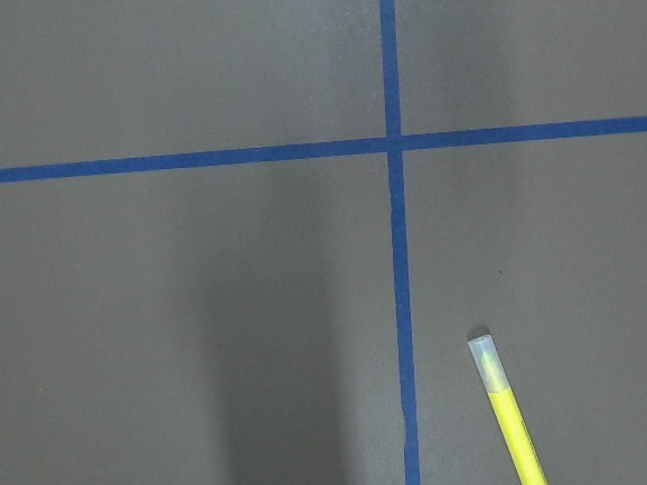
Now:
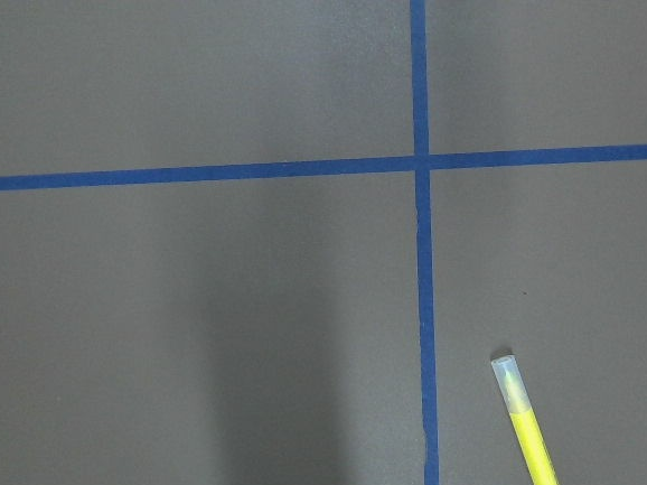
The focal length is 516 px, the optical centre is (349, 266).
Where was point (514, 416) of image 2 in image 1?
[492, 395]
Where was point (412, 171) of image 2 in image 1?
[384, 153]
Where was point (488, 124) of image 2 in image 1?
[460, 103]
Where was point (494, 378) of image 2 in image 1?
[471, 358]
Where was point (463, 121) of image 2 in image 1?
[435, 101]
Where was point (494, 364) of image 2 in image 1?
[471, 344]
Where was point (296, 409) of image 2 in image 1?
[275, 393]
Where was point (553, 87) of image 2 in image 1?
[525, 64]
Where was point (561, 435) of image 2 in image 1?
[540, 414]
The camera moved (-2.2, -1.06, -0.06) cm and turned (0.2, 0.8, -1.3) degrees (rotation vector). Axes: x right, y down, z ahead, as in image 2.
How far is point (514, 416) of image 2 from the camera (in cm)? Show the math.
Same point in image 1: (492, 395)
Lens distortion: small
Corrected for the turn = (492, 395) rotated by (-0.2, -0.8, 1.3) degrees = (481, 400)
Shift in x = 481 - 514 = -33 px
Pixels from centre = 481 - 349 = 132 px
Depth = (focal length * move right - pixels from centre * move ahead) / shift = (516 * (-2.2) - 132 * (-0.06)) / (-33) = (-1135.2 - (-7.92)) / (-33) = -1127.28 / (-33) = 34.2 cm
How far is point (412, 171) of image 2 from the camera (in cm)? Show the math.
Same point in image 1: (384, 153)
Lens distortion: small
Corrected for the turn = (384, 153) rotated by (-0.2, -0.8, 1.3) degrees = (379, 156)
Shift in x = 379 - 412 = -33 px
Pixels from centre = 379 - 349 = 30 px
Depth = (focal length * move right - pixels from centre * move ahead) / shift = (516 * (-2.2) - 30 * (-0.06)) / (-33) = (-1135.2 - (-1.8)) / (-33) = -1133.4 / (-33) = 34.3 cm
